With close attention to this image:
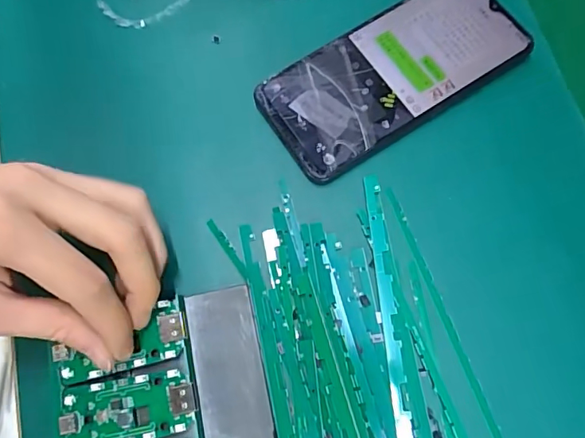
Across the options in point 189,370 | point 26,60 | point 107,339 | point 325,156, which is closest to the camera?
point 107,339

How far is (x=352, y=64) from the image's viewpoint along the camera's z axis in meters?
0.286

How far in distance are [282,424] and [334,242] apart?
0.319 feet

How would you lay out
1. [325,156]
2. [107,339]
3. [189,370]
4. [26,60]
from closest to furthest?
[107,339]
[189,370]
[325,156]
[26,60]

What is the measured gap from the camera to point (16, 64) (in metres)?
0.359

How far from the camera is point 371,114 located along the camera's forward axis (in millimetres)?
278

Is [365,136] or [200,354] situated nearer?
[200,354]

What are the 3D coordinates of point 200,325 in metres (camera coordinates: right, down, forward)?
(-0.047, 0.055, 0.244)

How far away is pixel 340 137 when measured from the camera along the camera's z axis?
27.3 centimetres

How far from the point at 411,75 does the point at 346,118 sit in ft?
0.155

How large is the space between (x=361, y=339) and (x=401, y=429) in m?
0.047

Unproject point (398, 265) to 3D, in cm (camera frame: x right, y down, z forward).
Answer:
(5.8, 2.5, 25.7)

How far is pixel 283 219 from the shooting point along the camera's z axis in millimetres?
265

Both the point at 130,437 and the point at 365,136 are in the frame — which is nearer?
the point at 130,437

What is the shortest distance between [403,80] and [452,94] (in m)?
0.030

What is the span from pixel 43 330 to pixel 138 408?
0.191 ft

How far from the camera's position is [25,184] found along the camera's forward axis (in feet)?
0.644

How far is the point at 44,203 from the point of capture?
0.646ft

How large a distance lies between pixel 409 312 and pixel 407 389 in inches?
1.52

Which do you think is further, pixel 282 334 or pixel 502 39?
pixel 502 39

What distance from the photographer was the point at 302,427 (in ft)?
0.757

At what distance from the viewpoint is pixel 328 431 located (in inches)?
9.03

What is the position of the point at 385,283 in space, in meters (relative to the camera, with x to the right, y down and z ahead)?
(0.050, 0.034, 0.251)
